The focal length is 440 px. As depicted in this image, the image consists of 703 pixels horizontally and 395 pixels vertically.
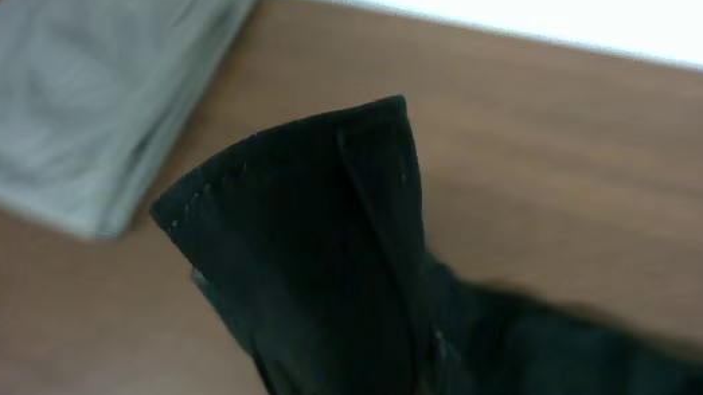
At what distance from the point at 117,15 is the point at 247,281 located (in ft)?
1.445

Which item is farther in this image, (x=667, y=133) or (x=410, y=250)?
(x=667, y=133)

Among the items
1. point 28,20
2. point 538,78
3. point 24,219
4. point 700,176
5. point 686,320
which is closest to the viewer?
point 686,320

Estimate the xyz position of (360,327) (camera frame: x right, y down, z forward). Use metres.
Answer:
(0.002, 0.025, 0.084)

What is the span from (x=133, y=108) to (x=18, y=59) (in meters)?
0.148

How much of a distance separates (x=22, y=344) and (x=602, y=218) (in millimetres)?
438

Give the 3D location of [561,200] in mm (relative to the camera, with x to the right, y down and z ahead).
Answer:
(150, 2, 305)

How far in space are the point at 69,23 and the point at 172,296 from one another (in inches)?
11.52

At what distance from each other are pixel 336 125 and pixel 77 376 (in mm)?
330

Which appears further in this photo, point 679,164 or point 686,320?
point 679,164

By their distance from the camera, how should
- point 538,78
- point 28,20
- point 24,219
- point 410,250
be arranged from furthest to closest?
point 28,20, point 24,219, point 538,78, point 410,250

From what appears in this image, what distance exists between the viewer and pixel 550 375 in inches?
9.75

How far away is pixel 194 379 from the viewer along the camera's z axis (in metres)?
0.301

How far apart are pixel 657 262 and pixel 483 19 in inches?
9.33

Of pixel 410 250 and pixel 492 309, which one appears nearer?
pixel 410 250

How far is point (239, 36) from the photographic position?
0.431 m

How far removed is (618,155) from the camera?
0.311 meters

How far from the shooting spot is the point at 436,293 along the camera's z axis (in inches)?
11.28

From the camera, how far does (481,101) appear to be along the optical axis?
35.1 cm

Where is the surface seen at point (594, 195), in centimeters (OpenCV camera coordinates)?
(17.4, -0.1, 30.3)

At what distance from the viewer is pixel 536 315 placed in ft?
0.888

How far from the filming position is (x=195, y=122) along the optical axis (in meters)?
0.396

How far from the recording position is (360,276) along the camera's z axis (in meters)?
0.088
